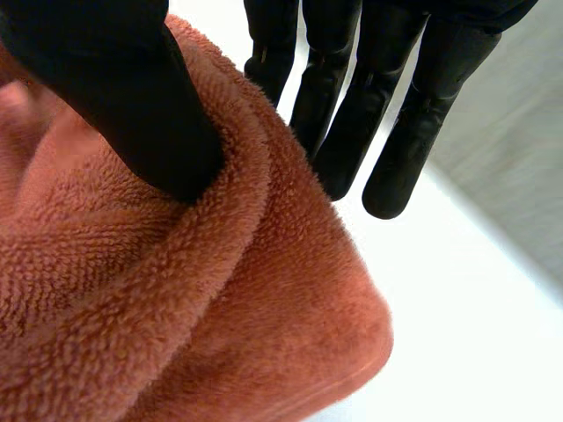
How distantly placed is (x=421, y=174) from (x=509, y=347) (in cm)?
29.7

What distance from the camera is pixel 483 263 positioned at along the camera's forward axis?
16.58 inches

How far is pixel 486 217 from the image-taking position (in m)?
0.539

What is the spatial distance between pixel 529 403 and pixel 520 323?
109 mm

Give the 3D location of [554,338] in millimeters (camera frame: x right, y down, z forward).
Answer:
(302, 142, 376)

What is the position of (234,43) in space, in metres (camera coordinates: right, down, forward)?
(-0.069, -0.257, 0.539)

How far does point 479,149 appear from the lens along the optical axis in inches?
21.14

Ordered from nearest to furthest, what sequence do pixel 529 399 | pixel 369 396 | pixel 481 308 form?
pixel 369 396 < pixel 529 399 < pixel 481 308

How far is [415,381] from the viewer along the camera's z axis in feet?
0.735

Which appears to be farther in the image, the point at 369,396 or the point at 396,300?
the point at 396,300

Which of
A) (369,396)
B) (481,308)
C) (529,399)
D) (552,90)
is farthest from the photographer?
(552,90)

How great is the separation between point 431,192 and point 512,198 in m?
0.124

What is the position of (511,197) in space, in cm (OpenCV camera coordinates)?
(34.8, -1.6, 51.2)

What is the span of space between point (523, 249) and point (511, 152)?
14.4 centimetres

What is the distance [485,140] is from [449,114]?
0.071 m

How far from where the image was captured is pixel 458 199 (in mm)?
561

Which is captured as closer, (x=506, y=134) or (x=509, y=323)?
(x=509, y=323)

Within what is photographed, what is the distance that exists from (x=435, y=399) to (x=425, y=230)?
21.1 centimetres

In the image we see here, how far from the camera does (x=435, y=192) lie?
1.721 feet

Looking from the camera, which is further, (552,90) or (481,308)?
(552,90)

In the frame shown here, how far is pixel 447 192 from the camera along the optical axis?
21.92 inches

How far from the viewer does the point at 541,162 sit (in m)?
0.483

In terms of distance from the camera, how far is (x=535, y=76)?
0.479 meters
